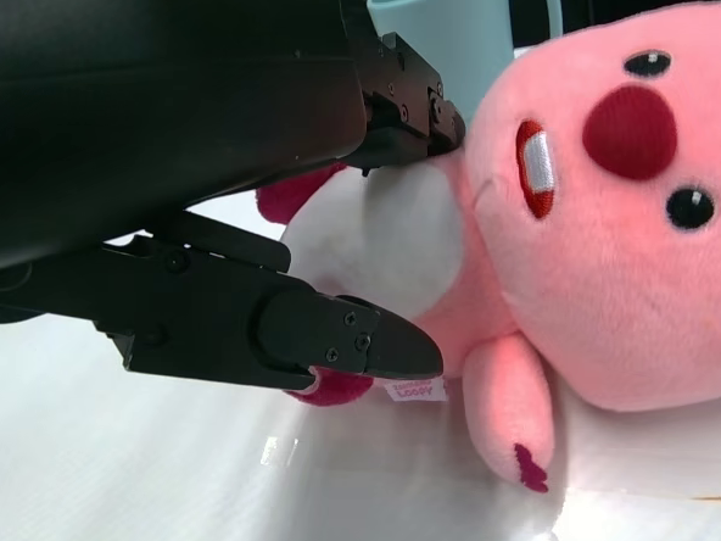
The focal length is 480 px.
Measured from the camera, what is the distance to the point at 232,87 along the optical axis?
0.069 m

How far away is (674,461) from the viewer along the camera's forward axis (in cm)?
15.4

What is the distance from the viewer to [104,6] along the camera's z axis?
5.8 cm

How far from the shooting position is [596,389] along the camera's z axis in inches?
5.44

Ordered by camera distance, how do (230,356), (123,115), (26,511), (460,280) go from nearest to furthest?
(123,115), (230,356), (460,280), (26,511)

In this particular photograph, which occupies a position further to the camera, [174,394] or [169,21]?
[174,394]

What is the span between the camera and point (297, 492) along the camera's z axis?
0.626ft

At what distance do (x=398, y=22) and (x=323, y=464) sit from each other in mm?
244

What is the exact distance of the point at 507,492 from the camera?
0.164 metres

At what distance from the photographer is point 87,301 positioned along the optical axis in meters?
0.078

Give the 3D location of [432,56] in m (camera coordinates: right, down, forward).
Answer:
(0.044, -0.128, 0.288)

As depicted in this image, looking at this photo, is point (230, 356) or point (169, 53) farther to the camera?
point (230, 356)

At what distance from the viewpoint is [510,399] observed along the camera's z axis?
0.144 metres

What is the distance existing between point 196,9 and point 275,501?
0.179m

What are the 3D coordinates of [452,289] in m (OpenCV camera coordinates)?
(0.027, 0.006, 0.143)

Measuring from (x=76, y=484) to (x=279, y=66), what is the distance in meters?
0.243

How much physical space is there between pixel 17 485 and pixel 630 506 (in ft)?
0.917

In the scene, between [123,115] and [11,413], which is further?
[11,413]

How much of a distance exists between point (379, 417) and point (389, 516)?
41 millimetres

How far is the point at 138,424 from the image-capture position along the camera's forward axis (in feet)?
0.814

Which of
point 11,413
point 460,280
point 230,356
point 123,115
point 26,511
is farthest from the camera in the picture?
point 11,413

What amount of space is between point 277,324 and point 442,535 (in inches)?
4.25

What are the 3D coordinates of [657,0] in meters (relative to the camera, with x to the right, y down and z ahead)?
(0.419, -0.382, 0.666)
